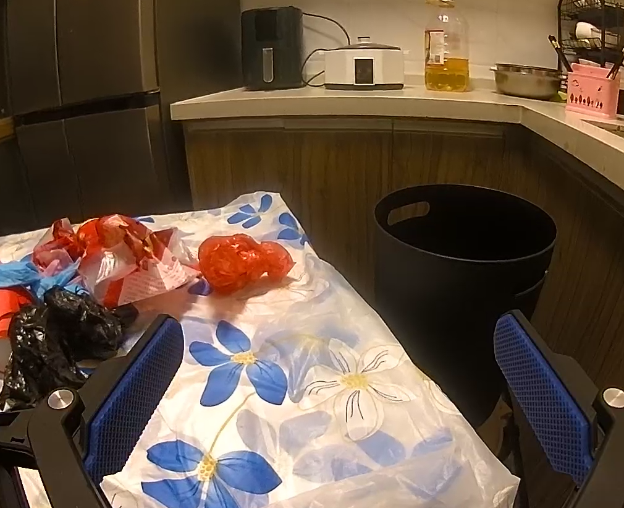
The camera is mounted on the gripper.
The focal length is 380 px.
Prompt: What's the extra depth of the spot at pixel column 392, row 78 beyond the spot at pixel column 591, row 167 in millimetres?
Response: 662

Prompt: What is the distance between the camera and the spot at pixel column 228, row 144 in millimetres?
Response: 1055

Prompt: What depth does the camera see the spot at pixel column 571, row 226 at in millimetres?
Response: 589

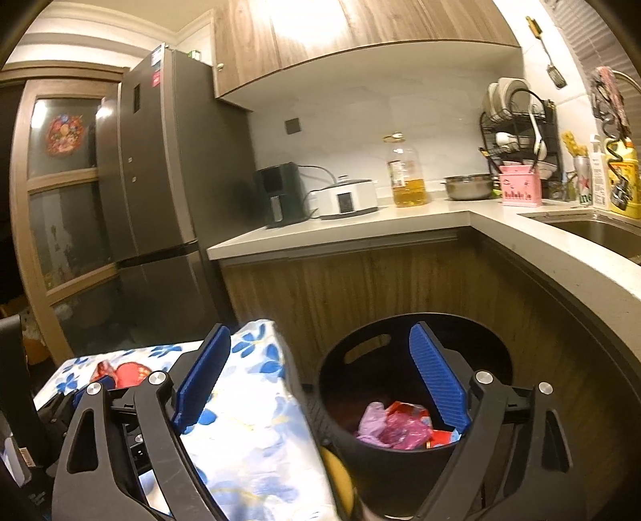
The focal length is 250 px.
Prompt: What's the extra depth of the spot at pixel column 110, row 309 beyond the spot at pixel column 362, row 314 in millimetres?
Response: 201

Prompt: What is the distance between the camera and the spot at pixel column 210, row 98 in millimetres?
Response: 960

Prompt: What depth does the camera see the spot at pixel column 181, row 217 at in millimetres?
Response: 830

